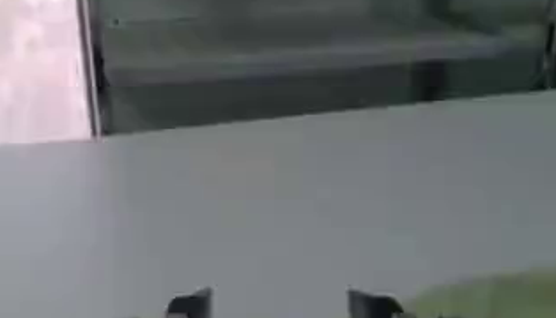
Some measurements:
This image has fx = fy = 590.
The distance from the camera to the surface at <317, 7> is 1.55 m.
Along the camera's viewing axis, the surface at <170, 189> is 0.47 m out.
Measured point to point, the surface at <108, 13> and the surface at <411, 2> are 0.82 m apart.
